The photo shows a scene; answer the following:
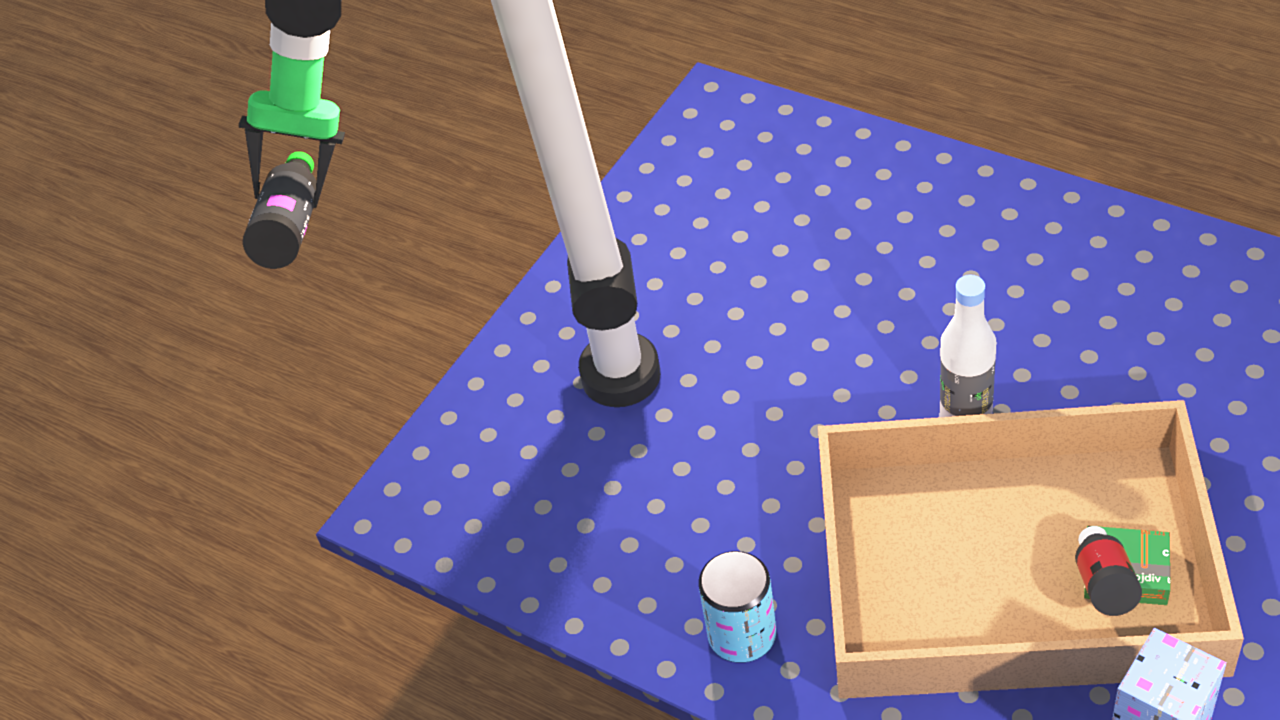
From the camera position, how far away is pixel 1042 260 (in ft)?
7.111

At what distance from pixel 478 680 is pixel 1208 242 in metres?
1.258

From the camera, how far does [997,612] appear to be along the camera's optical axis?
1856 mm

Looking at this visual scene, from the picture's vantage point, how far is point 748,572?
1.800 metres

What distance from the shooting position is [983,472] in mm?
1973

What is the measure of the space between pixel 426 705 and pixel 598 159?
1.192 meters

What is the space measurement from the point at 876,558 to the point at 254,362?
158.1 cm

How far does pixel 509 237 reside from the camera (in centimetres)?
328.1

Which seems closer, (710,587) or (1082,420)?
(710,587)

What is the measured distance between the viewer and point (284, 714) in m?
2.684

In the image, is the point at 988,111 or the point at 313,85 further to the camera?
the point at 988,111

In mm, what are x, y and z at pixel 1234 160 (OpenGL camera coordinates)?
(1082, 363, -3181)

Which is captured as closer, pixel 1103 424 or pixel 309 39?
pixel 309 39

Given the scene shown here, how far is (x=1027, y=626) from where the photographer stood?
1.841m

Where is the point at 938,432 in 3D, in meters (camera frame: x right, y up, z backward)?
(0.332, -0.081, -1.944)

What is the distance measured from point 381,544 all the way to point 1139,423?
0.865m

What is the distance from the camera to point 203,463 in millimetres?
3022
